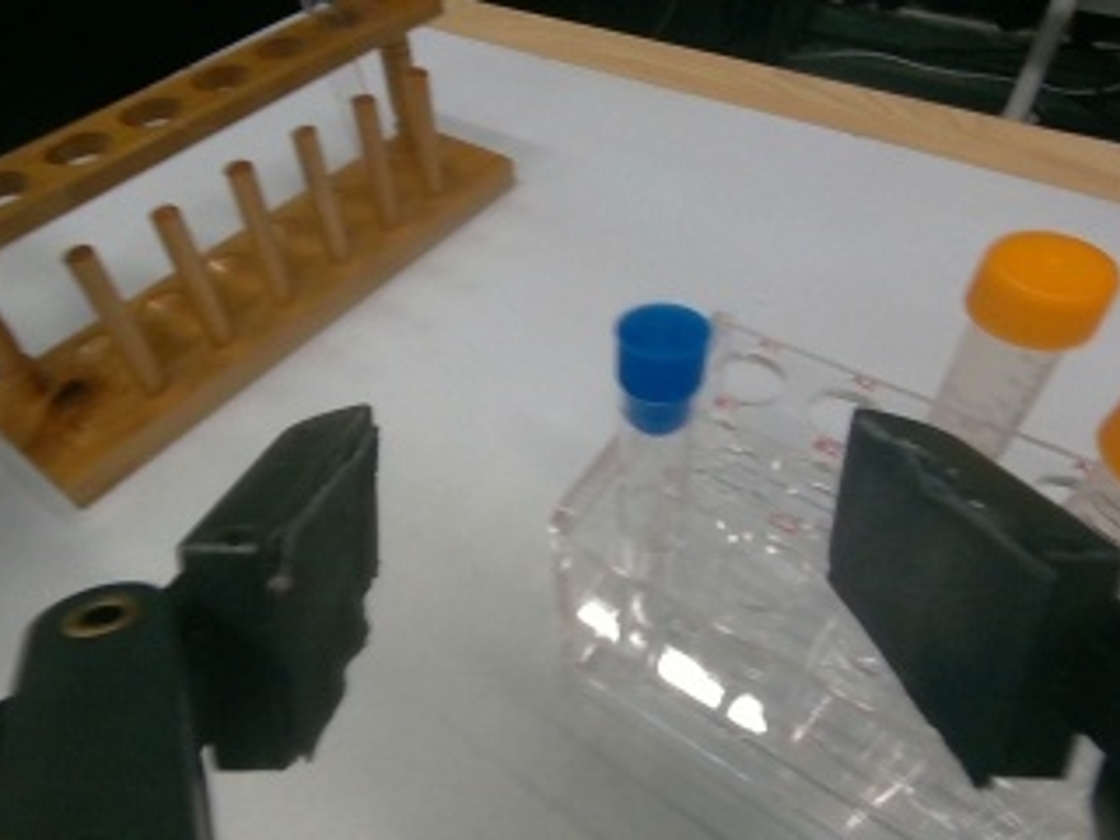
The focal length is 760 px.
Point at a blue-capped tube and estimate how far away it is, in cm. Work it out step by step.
Pixel: (659, 397)
Opposite edges: (621, 442), (691, 442)
Apparent size = 691 - 621 = 70 px
Real size ≈ 1.3 cm
Depth = focal length * real size / apparent size = 760 * 1.3 / 70 = 14.1 cm
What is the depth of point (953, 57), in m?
1.752
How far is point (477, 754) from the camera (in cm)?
19.7
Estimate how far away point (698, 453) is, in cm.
17.1
